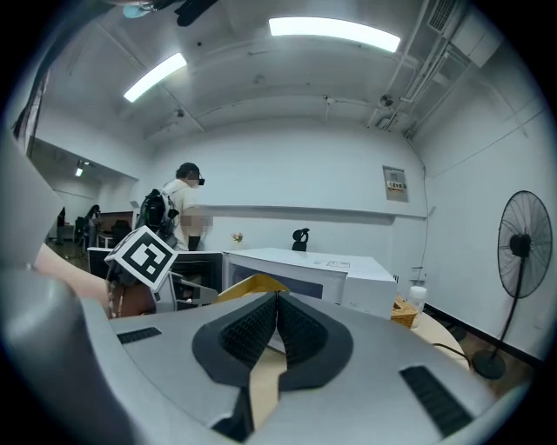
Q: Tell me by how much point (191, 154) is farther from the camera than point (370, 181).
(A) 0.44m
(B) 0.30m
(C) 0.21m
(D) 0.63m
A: A
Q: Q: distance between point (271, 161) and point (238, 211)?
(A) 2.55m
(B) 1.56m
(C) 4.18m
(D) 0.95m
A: D
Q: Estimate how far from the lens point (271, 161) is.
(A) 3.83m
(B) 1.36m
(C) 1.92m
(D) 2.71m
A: C
